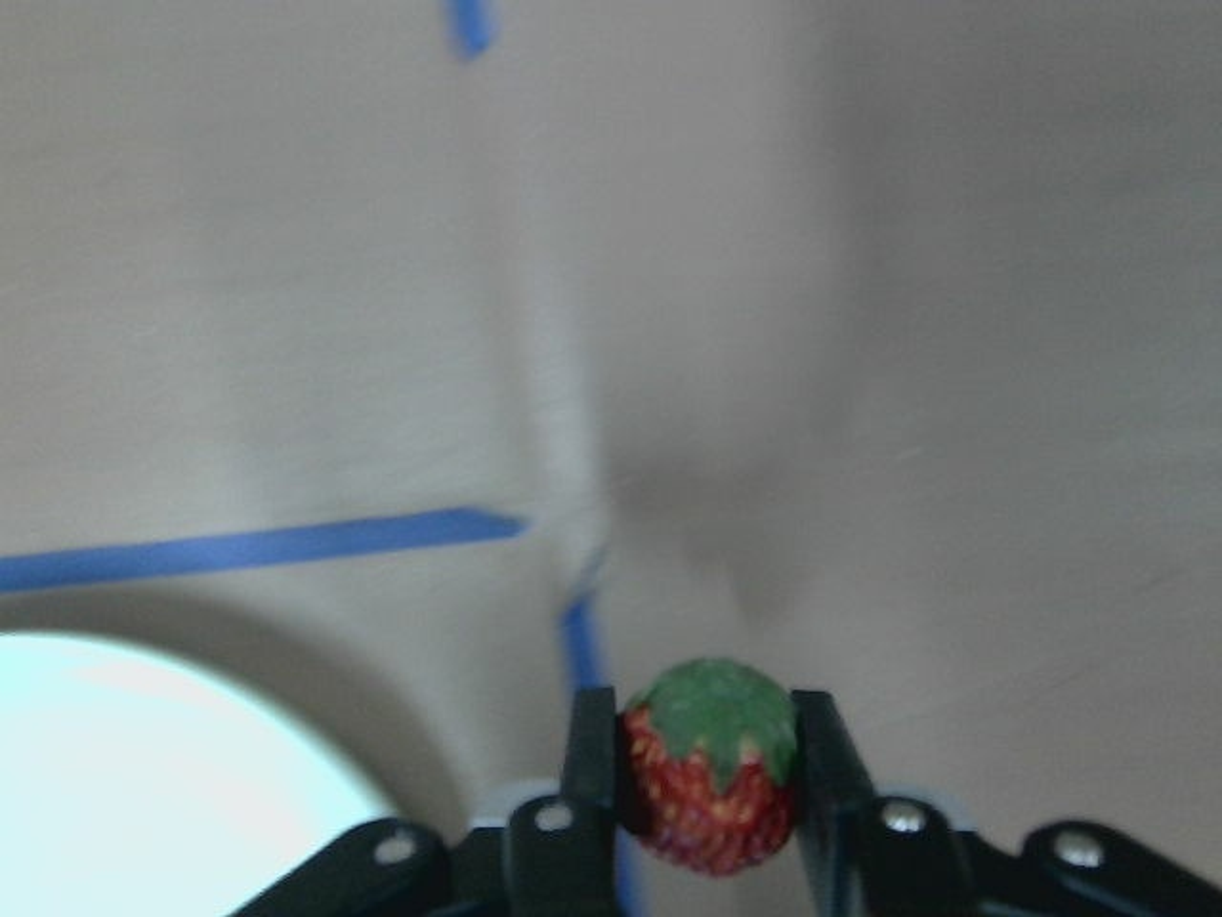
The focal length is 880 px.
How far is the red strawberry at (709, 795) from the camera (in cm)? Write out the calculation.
Physical span ≈ 3.3 cm
Endpoints: (709, 660), (709, 872)
Span in pixels = 872 − 660 = 212 px
Depth = focal length × physical span / span in pixels = 880 × 3.3 / 212 = 13.7 cm
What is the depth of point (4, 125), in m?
0.215
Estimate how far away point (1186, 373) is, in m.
0.215
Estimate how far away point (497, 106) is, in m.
0.211
